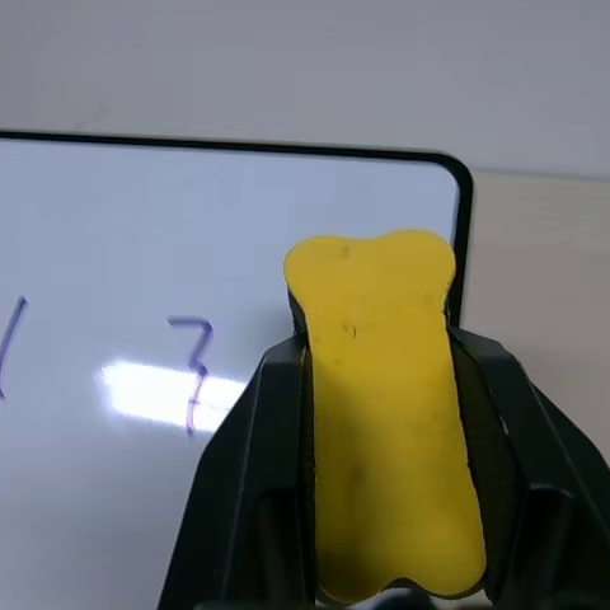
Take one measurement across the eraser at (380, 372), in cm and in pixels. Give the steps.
Physical span ≈ 6.4 cm
Opposite edges: (366, 238), (402, 577)
Span in the image = sqrt((402 - 366)^2 + (577 - 238)^2) = 341 px
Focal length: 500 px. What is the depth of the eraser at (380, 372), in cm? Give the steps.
Distance = focal length * physical span / span in the image = 500 * 6.4 / 341 = 9.4 cm
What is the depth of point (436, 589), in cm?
7.5
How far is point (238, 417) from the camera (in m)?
0.075
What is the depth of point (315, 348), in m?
0.094
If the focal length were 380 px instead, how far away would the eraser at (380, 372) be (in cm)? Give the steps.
Distance = focal length * physical span / span in the image = 380 * 6.4 / 341 = 7.1 cm
